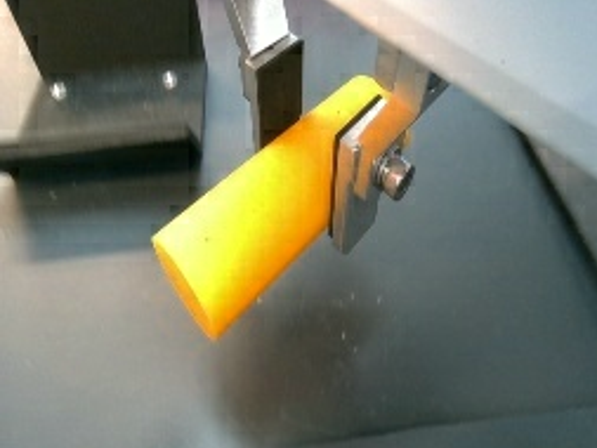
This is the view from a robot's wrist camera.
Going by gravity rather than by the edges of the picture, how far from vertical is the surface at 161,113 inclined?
~89°
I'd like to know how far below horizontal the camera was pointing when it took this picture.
~48°
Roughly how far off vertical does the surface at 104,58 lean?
~1°
